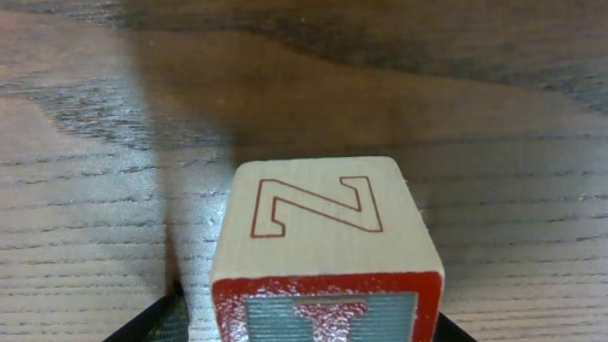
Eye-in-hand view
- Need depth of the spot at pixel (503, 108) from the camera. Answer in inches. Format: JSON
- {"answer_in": 2.7}
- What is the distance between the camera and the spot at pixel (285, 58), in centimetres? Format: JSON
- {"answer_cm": 6.4}
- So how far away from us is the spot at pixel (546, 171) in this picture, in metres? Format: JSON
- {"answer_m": 0.076}
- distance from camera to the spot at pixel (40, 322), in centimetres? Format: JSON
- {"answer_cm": 9.5}
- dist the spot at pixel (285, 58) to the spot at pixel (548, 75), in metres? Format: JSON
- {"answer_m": 0.044}
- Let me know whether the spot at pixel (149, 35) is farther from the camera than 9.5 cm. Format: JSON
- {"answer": false}
